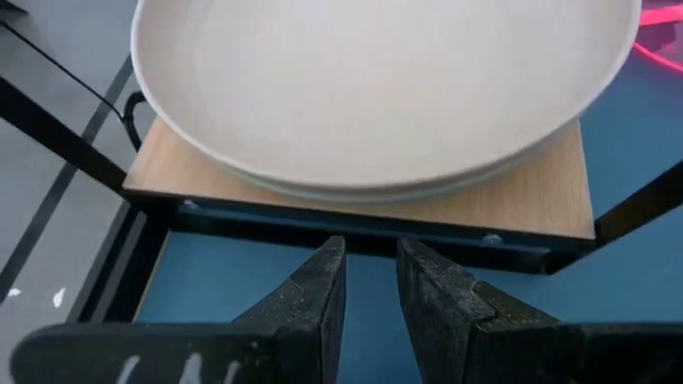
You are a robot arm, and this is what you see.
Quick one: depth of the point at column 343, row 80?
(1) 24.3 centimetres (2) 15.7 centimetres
(2) 15.7 centimetres
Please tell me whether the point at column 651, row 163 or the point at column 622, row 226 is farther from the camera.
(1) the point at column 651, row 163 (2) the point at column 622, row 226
(1) the point at column 651, row 163
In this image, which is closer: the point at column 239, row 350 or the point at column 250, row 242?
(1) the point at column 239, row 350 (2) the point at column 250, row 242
(1) the point at column 239, row 350
